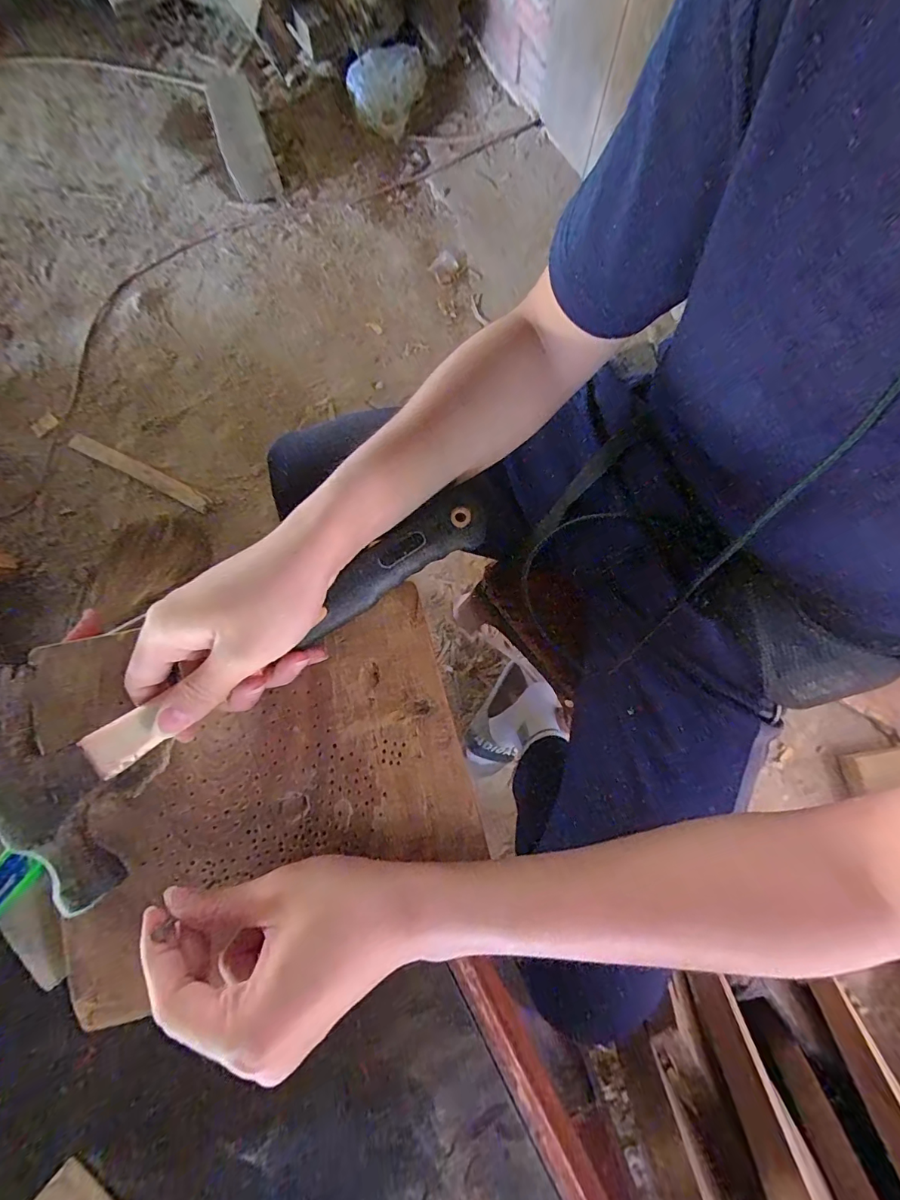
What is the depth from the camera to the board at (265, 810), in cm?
28.3
